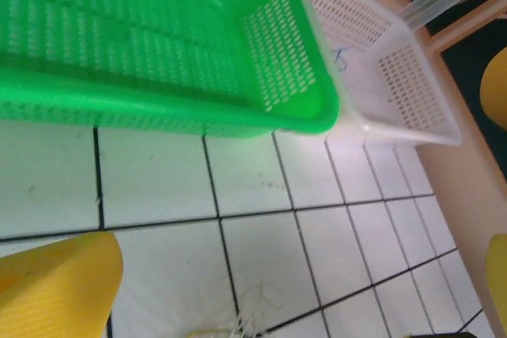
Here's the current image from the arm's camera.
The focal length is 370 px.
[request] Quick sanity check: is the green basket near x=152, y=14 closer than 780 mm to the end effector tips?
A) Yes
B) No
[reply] A
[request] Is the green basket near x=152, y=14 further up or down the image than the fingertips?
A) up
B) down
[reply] A
